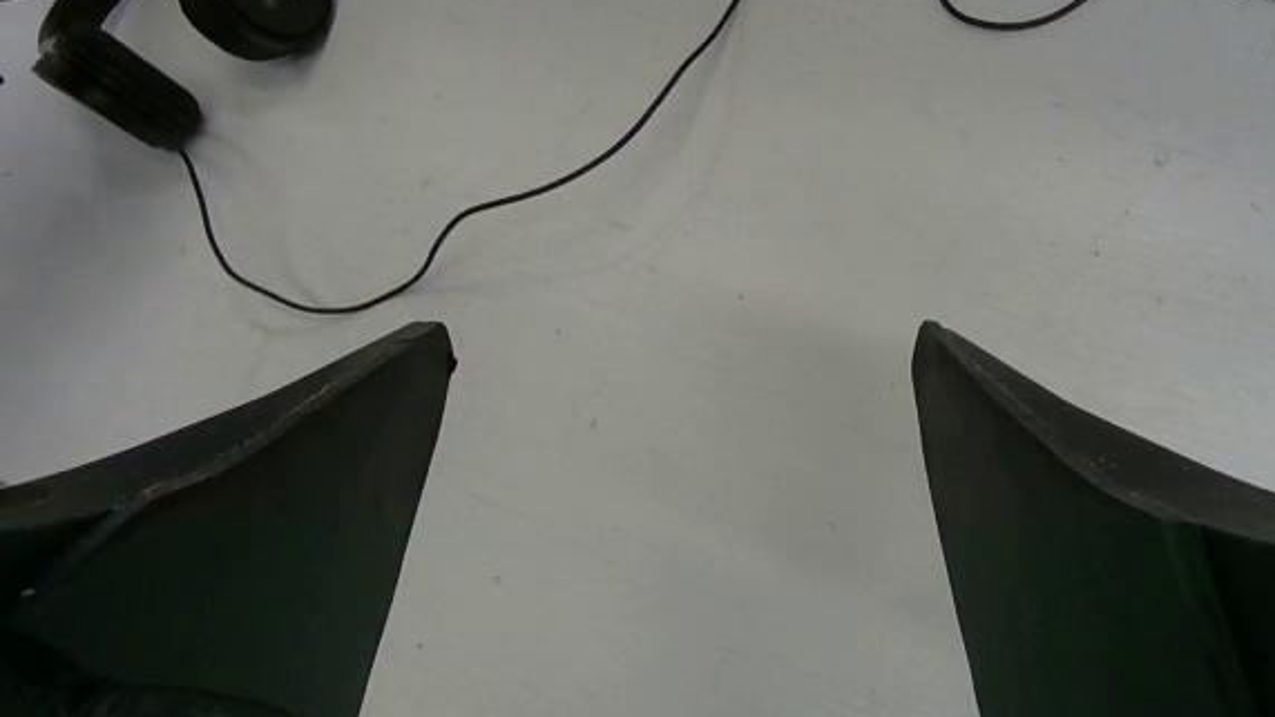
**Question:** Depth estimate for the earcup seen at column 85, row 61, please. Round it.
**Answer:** It's 42 cm away.

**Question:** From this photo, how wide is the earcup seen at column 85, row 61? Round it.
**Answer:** I'd say 3 cm.

